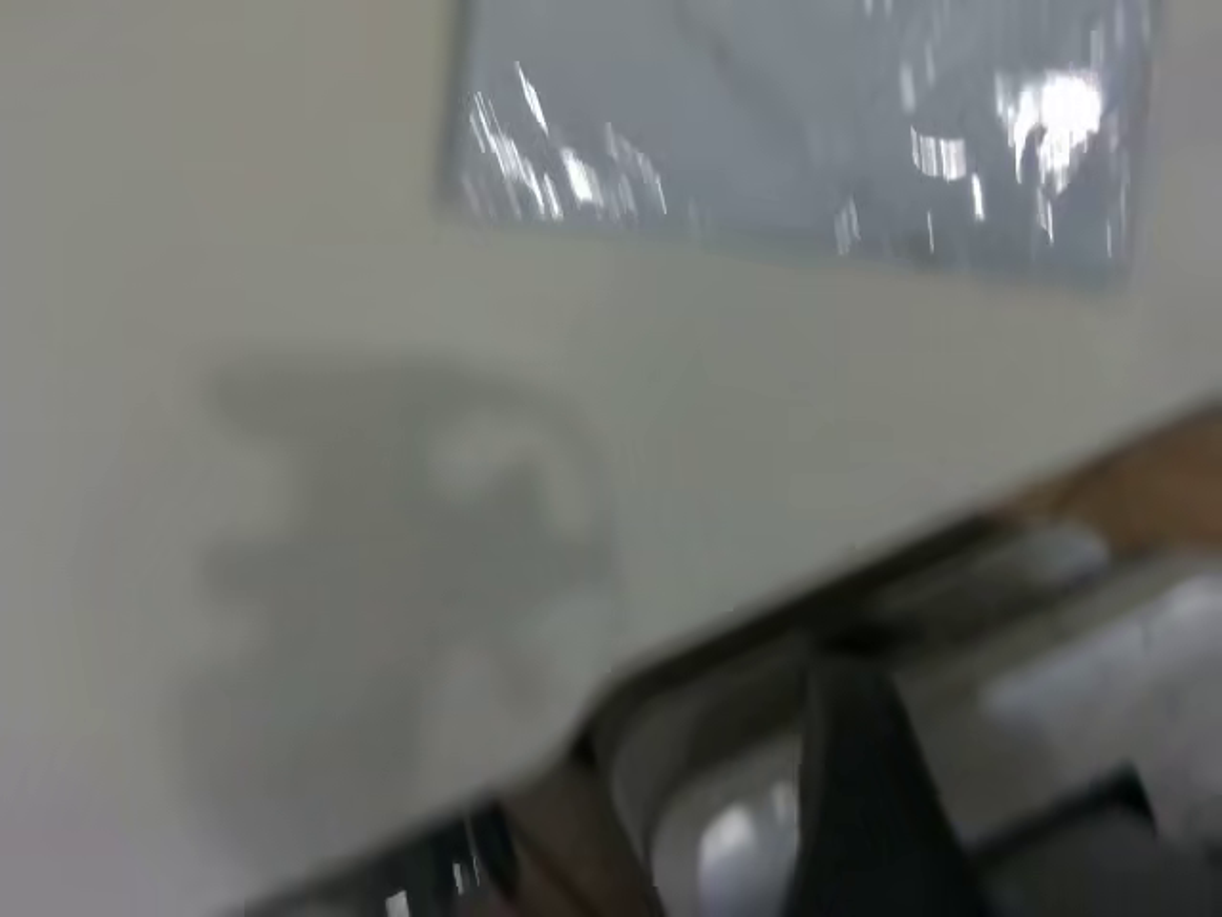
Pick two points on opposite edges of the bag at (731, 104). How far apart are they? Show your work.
Actual span ≈ 32.9 cm
Edges: (450, 76), (1142, 145)
Span in pixels = √((1142 - 450)² + (145 - 76)²) = 695 px
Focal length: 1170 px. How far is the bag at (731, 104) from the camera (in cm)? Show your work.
Depth = focal length × actual span / span in pixels = 1170 × 32.9 / 695 = 55.4 cm
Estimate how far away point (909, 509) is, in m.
0.545
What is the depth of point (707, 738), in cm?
109.9
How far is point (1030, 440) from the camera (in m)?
0.558
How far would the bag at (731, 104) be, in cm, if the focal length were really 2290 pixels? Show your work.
Depth = focal length × actual span / span in pixels = 2290 × 32.9 / 695 = 108.4 cm
